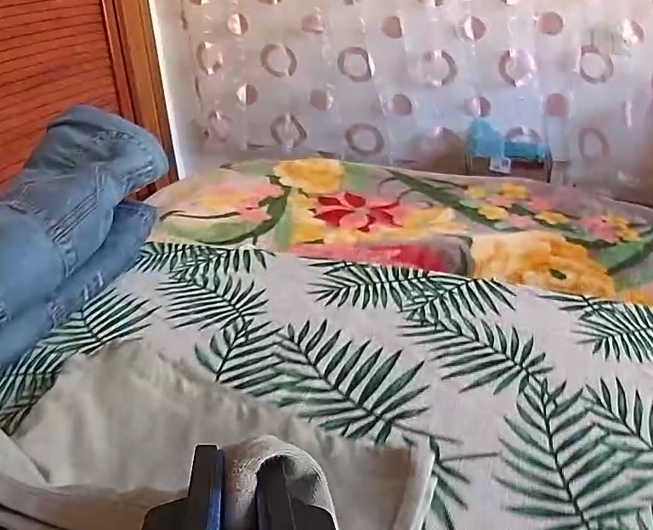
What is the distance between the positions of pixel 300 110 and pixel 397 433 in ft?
6.63

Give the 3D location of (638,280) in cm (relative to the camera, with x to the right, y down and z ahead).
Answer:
(62.4, 1.1, 92.7)

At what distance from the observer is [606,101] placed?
5.642 feet

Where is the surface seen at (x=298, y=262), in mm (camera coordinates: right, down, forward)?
(-24, -2, 459)

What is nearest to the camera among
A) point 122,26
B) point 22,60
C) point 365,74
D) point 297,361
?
point 297,361

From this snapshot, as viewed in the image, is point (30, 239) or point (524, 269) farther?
point (524, 269)

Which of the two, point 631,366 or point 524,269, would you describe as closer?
point 631,366

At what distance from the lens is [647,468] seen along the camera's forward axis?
0.24 m

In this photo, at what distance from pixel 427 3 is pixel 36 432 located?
197.3cm

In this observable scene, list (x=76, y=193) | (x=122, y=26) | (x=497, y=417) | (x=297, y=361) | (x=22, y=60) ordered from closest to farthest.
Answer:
1. (x=497, y=417)
2. (x=297, y=361)
3. (x=76, y=193)
4. (x=22, y=60)
5. (x=122, y=26)

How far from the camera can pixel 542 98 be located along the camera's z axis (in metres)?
1.82

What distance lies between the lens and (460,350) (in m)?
0.34

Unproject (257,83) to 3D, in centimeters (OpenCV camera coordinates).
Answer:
(-26.9, -77.1, 216.0)

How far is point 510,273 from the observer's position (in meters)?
0.96

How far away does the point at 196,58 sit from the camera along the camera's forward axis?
85.63 inches

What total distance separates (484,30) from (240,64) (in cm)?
100.9

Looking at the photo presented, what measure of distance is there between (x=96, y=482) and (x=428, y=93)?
197.0cm

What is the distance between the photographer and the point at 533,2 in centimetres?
167.8

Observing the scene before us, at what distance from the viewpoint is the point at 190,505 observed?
0.293 ft

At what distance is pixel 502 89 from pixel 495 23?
254mm

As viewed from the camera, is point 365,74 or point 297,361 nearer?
point 297,361

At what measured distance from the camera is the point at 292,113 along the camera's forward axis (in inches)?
85.63

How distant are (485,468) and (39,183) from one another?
1.324 ft
